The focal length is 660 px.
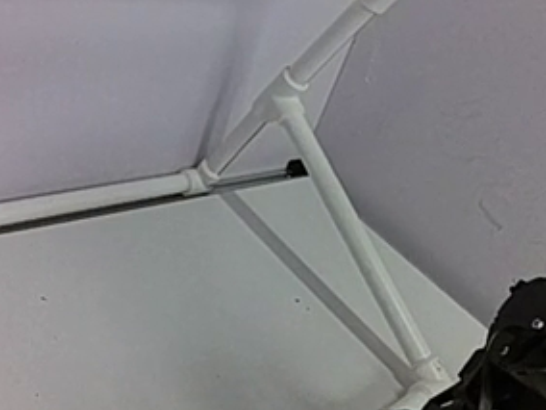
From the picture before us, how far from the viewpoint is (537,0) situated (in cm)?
70.4

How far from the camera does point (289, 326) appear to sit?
0.684m

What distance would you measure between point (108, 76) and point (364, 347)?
400 millimetres

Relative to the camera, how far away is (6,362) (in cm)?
52.2

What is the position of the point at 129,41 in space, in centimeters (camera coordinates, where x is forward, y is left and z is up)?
(67.3, 15.5, 17.2)

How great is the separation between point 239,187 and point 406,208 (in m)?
0.232

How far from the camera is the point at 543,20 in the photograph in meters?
0.703

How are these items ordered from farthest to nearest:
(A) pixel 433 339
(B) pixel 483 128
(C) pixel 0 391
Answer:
(B) pixel 483 128
(A) pixel 433 339
(C) pixel 0 391

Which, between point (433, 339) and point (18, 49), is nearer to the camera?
point (18, 49)

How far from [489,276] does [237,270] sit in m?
0.331

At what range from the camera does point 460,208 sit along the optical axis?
32.67 inches

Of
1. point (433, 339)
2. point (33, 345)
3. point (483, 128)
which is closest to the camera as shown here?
point (33, 345)

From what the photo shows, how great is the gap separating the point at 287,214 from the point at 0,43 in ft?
1.409

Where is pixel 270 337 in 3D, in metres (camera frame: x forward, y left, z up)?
(0.657, 0.004, -0.135)

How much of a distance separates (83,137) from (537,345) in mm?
545

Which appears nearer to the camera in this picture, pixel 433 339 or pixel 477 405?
pixel 477 405

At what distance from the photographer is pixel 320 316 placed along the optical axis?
70.8 cm

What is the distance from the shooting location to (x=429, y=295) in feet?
2.648

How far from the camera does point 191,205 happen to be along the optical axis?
0.807m

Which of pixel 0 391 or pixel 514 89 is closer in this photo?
pixel 0 391

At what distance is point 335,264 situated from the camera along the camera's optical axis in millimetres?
800

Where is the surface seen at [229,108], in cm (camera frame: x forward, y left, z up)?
(83.7, 5.6, 12.3)

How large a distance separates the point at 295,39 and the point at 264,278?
315 millimetres
